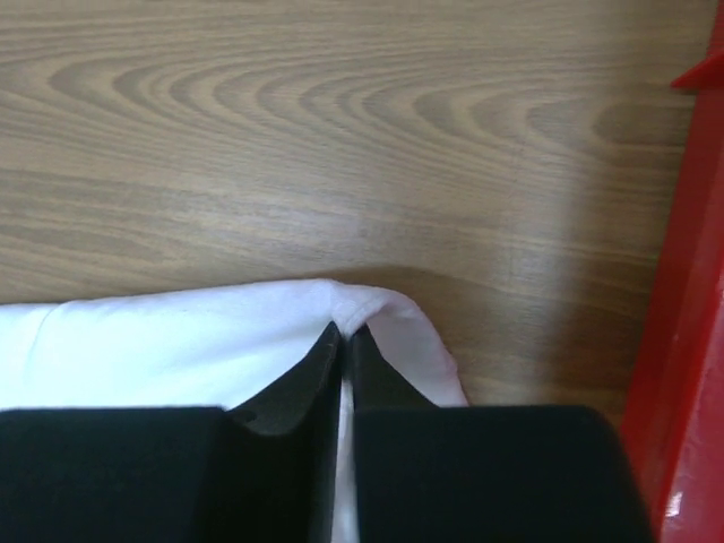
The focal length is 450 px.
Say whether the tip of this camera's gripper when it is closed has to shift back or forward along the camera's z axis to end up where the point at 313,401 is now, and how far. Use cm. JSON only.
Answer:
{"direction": "back", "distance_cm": 6.6}

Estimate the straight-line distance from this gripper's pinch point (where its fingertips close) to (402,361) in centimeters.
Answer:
2.8

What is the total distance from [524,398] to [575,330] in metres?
0.033

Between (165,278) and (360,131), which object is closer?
(360,131)

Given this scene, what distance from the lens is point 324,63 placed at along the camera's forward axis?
0.578ft

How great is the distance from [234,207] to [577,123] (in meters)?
0.140

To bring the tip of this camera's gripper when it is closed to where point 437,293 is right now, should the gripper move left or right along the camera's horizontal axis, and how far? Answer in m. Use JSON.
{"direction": "right", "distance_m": 0.035}

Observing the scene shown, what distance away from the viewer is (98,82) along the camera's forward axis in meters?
0.200

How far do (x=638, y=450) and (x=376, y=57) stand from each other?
6.59 inches

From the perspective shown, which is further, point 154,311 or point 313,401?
point 154,311

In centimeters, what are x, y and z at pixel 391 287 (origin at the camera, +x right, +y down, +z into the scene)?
(1.1, 0.6, 18.2)

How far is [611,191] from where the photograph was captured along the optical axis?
0.159 m

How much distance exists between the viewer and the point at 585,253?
16.3cm

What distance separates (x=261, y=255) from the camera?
0.193 meters

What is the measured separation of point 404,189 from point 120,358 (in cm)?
15.2

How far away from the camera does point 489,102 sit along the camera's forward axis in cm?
16.4

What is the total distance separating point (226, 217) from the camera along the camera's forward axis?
0.195 m

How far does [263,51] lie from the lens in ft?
0.595

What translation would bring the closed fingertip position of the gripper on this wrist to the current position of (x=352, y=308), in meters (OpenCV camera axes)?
(0.002, -0.008, 0.002)

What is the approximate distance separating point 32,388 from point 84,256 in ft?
0.255

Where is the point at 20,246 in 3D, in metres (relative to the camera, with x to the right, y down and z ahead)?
(-0.174, -0.014, 0.222)

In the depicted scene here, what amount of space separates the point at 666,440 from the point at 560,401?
77 millimetres

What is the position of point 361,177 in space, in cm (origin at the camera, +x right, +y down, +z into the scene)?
(-0.1, -3.9, 17.9)

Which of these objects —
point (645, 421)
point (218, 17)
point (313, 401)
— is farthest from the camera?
point (218, 17)

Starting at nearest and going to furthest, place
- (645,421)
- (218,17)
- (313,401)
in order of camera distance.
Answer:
(313,401)
(645,421)
(218,17)

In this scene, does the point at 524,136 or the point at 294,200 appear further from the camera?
the point at 294,200

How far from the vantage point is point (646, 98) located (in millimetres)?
152
